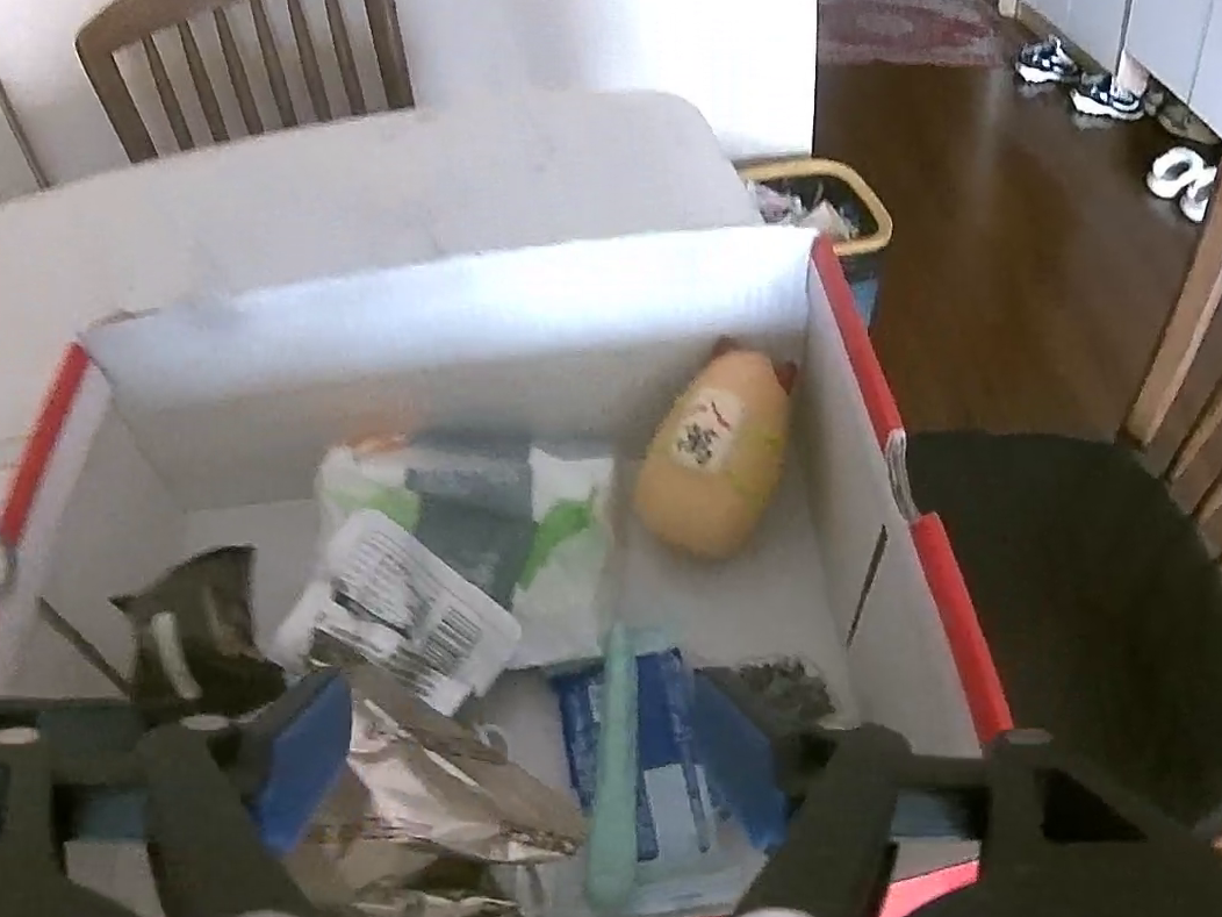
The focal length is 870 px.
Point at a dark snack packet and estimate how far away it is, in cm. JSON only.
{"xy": [202, 636], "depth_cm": 24.6}
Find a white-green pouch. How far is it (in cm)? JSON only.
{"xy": [475, 502], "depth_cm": 29.5}
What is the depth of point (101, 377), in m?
0.310
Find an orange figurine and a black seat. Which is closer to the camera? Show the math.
Orange figurine: pixel (713, 450), depth ≈ 28.8 cm
Black seat: pixel (1079, 607), depth ≈ 61.5 cm
Comparison: 28.8 < 61.5
Closer: orange figurine
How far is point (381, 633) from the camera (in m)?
0.268
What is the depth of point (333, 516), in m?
0.298
